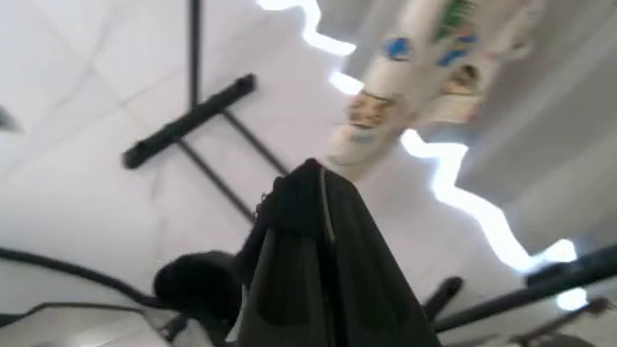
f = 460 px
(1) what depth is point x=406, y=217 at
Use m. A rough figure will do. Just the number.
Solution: 1.17
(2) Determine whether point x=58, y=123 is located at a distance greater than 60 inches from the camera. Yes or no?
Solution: No
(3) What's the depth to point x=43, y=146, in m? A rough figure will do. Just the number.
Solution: 1.01
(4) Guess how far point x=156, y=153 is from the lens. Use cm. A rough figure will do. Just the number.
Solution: 107
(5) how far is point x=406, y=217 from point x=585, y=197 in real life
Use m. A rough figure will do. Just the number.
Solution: 0.42
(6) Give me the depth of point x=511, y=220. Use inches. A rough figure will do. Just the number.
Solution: 48
